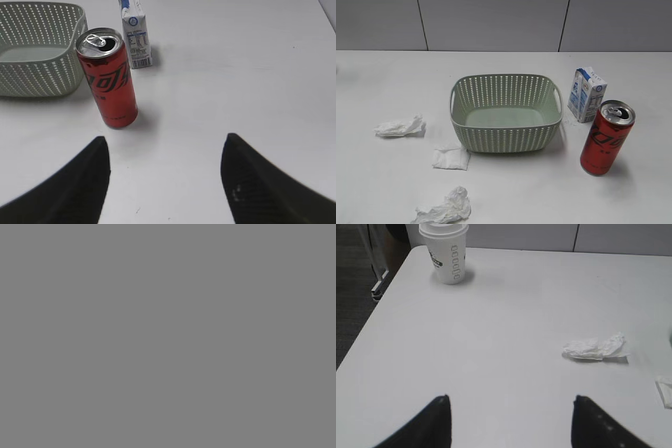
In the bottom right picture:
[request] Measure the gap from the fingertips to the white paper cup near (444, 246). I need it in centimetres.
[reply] 45.0 cm.
